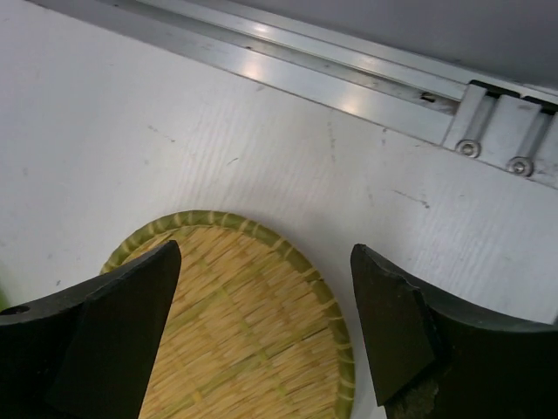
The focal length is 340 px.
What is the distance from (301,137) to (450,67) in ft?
0.31

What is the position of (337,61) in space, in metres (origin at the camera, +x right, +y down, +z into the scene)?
(0.036, -0.095, 0.211)

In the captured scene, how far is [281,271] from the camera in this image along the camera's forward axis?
0.639ft

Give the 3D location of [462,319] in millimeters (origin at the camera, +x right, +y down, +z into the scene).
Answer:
(38, 22, 71)

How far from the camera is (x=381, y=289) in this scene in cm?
11.1

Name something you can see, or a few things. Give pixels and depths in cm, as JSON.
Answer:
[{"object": "woven plate", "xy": [236, 332], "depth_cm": 20.8}, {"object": "metal rail", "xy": [349, 71], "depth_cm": 20.9}]

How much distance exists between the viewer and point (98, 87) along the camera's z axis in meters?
0.25

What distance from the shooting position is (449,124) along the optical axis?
0.20 m

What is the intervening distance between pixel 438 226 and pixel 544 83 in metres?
0.10

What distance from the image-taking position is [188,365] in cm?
21.9

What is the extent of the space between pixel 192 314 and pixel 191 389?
0.05 meters

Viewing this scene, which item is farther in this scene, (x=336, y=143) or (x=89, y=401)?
(x=336, y=143)

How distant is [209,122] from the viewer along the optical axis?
224 millimetres

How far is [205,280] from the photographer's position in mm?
212

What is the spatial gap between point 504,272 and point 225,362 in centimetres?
16.8

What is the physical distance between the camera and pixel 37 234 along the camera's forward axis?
265mm

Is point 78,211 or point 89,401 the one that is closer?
point 89,401

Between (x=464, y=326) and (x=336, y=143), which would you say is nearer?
(x=464, y=326)
